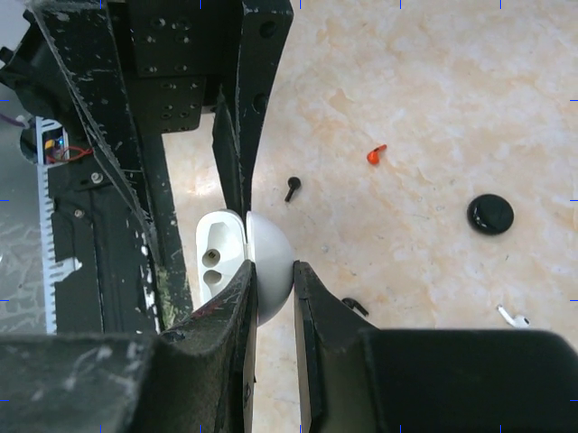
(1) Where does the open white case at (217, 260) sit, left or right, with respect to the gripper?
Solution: left
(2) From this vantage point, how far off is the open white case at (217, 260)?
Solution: 15.0 cm
